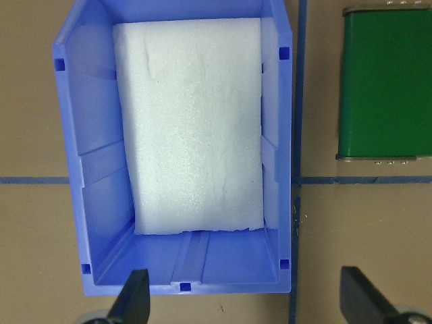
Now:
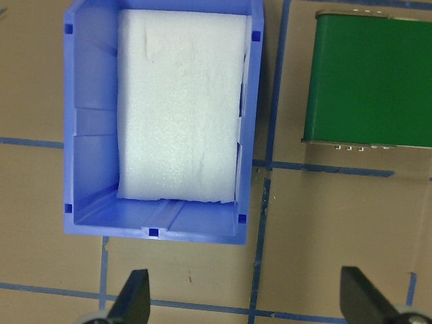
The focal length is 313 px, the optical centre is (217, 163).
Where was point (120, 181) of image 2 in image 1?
[136, 216]
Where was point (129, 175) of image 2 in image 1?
[146, 209]
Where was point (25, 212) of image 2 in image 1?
[37, 254]
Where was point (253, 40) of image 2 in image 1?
[281, 58]
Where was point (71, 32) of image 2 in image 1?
[63, 68]
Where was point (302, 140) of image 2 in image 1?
[337, 157]
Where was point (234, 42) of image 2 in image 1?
[249, 51]
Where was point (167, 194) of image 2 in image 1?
[189, 225]
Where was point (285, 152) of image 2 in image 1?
[314, 165]
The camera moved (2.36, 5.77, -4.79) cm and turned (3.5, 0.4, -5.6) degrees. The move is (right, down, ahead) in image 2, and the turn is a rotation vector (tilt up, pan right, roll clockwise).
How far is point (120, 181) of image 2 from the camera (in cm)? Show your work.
Match in image 1: (136, 216)
Lens distortion: small
With the camera's turn undone = (136, 216) rotated by (-3.5, -0.4, 5.6) degrees = (127, 228)
Shift in y = 228 - 181 = 47 px
Pixels from centre = 228 - 163 = 65 px
Depth = (focal length * move down - pixels from centre * move ahead) / shift = (313 * 5.77 - 65 * (-4.79)) / 47 = (1806.01 - (-311.35)) / 47 = 2117.36 / 47 = 45.1 cm
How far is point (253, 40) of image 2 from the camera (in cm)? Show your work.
Match in image 1: (281, 58)
Lens distortion: small
With the camera's turn undone = (281, 58) rotated by (-3.5, -0.4, 5.6) degrees = (286, 85)
Shift in y = 85 - 40 = 45 px
Pixels from centre = 85 - 163 = -78 px
Depth = (focal length * move down - pixels from centre * move ahead) / shift = (313 * 5.77 - (-78) * (-4.79)) / 45 = (1806.01 - 373.62) / 45 = 1432.39 / 45 = 31.8 cm
